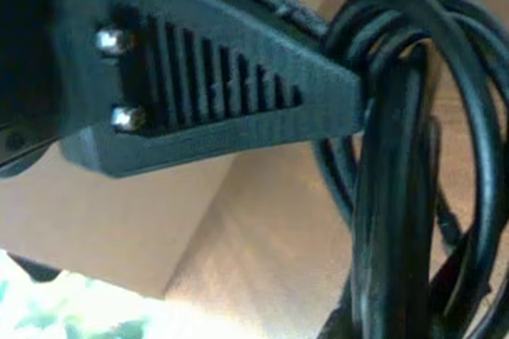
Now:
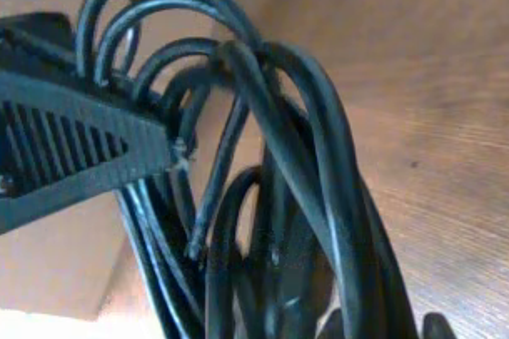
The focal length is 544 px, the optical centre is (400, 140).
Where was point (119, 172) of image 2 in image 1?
moved
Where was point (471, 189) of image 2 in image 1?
out of view
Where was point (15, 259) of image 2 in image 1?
[100, 231]
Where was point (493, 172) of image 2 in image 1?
out of view
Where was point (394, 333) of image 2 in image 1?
on the gripper
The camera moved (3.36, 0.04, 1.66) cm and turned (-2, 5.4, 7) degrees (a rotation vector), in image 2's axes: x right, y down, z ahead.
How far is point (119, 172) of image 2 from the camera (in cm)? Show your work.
In image 1: it moved, so can't triangulate
Depth ~ 17.5 cm
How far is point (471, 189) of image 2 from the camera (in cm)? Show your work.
In image 1: out of view, so can't triangulate
Depth ~ 29.3 cm
